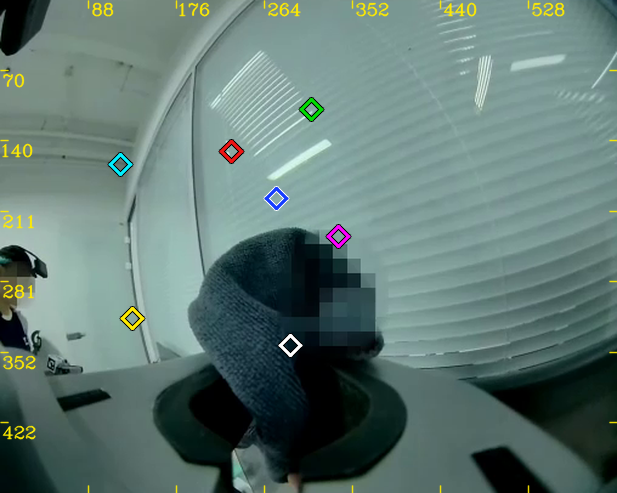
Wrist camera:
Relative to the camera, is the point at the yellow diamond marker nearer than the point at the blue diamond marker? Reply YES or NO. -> NO
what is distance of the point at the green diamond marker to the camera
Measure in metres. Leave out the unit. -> 0.31
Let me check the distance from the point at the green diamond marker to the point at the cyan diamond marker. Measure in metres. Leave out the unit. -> 3.21
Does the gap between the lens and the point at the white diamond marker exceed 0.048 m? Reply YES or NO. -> YES
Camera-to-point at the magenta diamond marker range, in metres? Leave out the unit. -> 0.29
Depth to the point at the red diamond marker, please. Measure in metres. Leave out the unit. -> 0.44
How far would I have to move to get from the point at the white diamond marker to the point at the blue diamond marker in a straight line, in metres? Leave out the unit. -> 0.32
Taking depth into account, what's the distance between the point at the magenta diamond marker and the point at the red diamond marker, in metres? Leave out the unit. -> 0.38
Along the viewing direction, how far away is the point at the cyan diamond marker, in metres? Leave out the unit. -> 1.73
